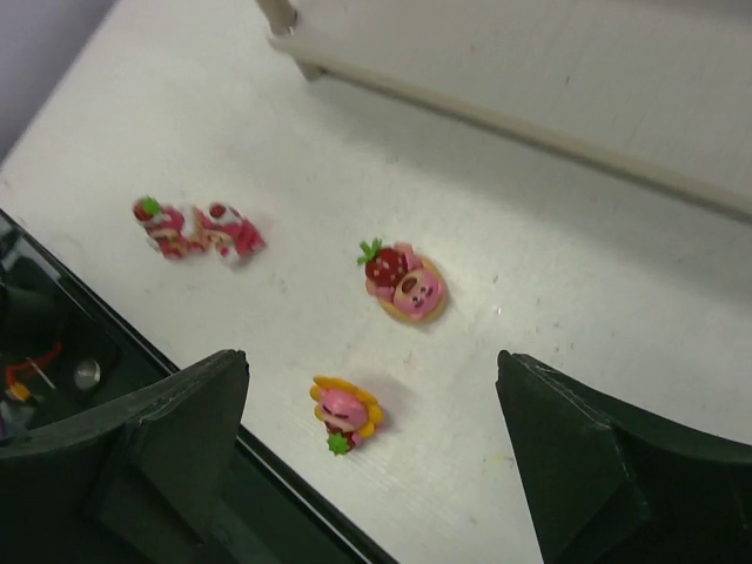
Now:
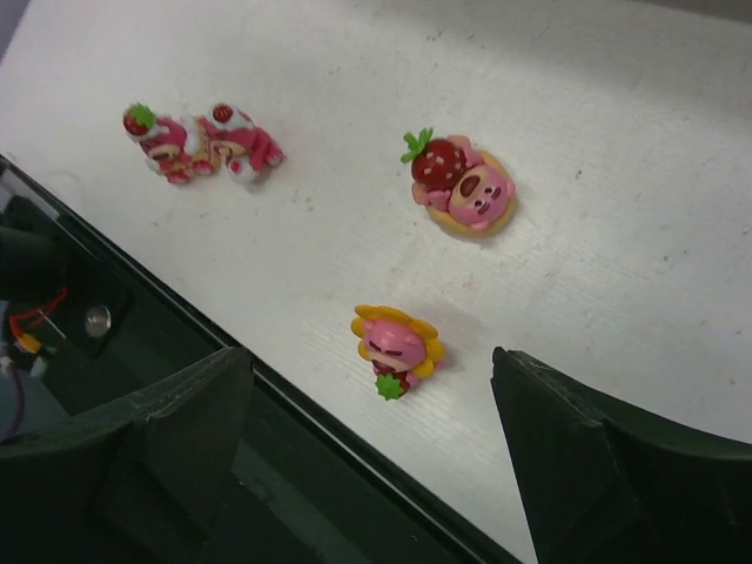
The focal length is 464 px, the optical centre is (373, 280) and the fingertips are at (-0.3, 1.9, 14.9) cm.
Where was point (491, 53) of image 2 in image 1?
[434, 178]
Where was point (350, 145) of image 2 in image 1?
[320, 240]
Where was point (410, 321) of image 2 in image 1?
[356, 391]
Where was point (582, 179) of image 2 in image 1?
[498, 283]
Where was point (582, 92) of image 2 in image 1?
[501, 214]
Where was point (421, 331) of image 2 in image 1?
[364, 400]
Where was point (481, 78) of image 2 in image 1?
[425, 195]
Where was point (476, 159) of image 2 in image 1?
[415, 263]
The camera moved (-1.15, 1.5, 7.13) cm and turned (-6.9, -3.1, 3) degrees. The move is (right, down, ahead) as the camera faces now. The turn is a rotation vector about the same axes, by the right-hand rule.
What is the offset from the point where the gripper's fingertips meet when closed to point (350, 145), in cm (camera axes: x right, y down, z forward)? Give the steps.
In image 1: (320, 240)
Lens distortion: small
Without the rotation = (320, 240) rotated by (6.9, 3.1, -3) degrees = (341, 185)
Shift in y = 185 - 145 = 40 px
Pixels from centre = 185 - 280 = -95 px
Depth = (focal length × move down - pixels from centre × move ahead) / shift = (464 × 1.5 - (-95) × 7.13) / 40 = (696 - (-677.35)) / 40 = 1373.35 / 40 = 34.3 cm
Right of the camera = (x - centre x) × depth / focal length = (350 - 373) × 34.3 / 464 = -1.7 cm
Down from the camera = (y - centre y) × depth / focal length = (145 - 280) × 34.3 / 464 = -10.0 cm
From the fingertips = (right, down, depth) - fingertips = (-1.7, -10.0, 34.3) - (-0.3, 1.9, 14.9) = (-1.4, -11.9, 19.4) cm
Would closing now pinch that exact spot? no
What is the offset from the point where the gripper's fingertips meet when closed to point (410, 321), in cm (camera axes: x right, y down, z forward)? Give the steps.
In image 1: (356, 391)
Lens distortion: small
Without the rotation = (356, 391) rotated by (6.9, 3.1, -3) degrees = (385, 333)
Shift in x = 385 - 410 = -25 px
Pixels from centre = 385 - 373 = 12 px
Depth = (focal length × move right - pixels from centre × move ahead) / shift = (464 × (-1.15) - 12 × 7.13) / (-25) = (-533.6 - 85.56) / (-25) = -619.16 / (-25) = 24.8 cm
Right of the camera = (x - centre x) × depth / focal length = (410 - 373) × 24.8 / 464 = 2.0 cm
Down from the camera = (y - centre y) × depth / focal length = (321 - 280) × 24.8 / 464 = 2.2 cm
From the fingertips = (right, down, depth) - fingertips = (2.0, 2.2, 24.8) - (-0.3, 1.9, 14.9) = (2.3, 0.3, 9.9) cm
Would closing now pinch that exact spot? no
